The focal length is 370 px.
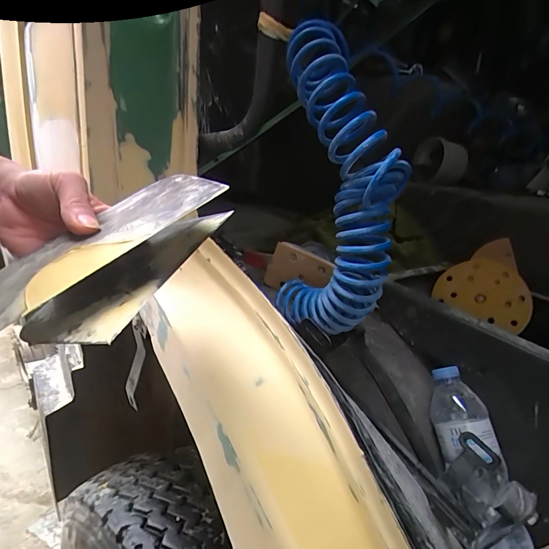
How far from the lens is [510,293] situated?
57.3 cm

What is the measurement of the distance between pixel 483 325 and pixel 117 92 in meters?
0.514

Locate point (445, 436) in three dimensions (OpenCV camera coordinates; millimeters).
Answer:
(199, 189, 429)

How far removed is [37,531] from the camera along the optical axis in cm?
168.5

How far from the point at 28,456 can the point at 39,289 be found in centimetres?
240.5

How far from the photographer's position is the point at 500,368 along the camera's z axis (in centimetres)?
44.3

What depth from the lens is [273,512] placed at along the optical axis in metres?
0.305

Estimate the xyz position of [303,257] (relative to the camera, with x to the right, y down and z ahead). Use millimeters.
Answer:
(39, -23, 506)

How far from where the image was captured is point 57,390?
1.044 meters

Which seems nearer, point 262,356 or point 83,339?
point 83,339

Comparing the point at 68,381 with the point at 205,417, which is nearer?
the point at 205,417

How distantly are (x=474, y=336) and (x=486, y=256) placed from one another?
0.739 ft

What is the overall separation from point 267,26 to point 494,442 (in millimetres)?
523

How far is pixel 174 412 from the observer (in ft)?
4.813

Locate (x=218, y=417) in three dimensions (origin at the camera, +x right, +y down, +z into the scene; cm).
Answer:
(-5.2, 13.0, 33.6)

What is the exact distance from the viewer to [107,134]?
1.403 feet

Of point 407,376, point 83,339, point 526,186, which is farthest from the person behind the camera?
point 526,186

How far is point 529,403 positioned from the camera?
0.432m

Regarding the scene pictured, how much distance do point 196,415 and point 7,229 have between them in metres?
0.237

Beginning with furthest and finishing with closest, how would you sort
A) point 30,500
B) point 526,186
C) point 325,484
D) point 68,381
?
point 30,500 → point 68,381 → point 526,186 → point 325,484

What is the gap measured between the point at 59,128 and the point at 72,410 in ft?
3.908

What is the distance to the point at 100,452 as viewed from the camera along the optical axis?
1312 mm

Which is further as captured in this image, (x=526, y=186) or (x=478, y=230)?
(x=526, y=186)
